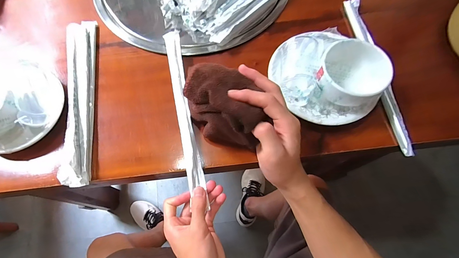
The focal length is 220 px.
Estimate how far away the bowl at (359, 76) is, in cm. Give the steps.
Endpoints: (316, 74), (393, 74)
Physical size ≈ 11.4 cm
Size in the image = 393 − 316 = 77 px
Depth = focal length × physical size / size in the image = 220 × 11.4 / 77 = 32.6 cm
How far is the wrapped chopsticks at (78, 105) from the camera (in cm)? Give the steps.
Endpoints: (82, 21), (73, 188)
Physical size ≈ 27.0 cm
Size in the image = √((82 − 73)² + (188 − 21)²) = 167 px
Depth = focal length × physical size / size in the image = 220 × 27.0 / 167 = 35.6 cm
